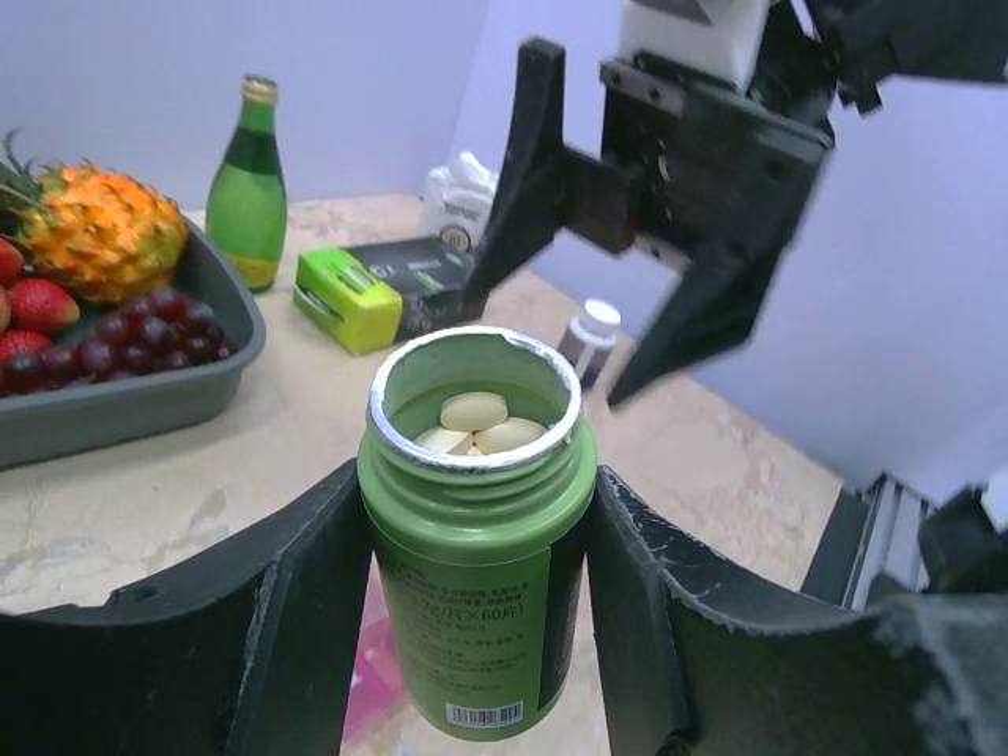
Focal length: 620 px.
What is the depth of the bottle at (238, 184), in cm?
50.6
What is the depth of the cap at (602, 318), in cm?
60.4
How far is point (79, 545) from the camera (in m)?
0.335
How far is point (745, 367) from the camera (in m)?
0.758
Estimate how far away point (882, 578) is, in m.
0.548
